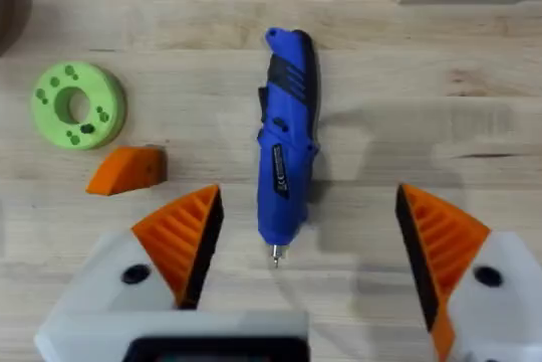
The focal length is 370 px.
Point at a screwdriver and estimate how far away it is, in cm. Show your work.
Location: (286, 141)
Endpoints: (285, 246), (290, 30)
Span in the image = √((290 − 285)² + (246 − 30)²) = 216 px
Physical span ≈ 19.9 cm
Depth = focal length × physical span ÷ span in the image = 370 × 19.9 ÷ 216 = 34.1 cm
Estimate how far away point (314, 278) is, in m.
0.385
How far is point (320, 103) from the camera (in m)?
0.371
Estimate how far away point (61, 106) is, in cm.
37.5
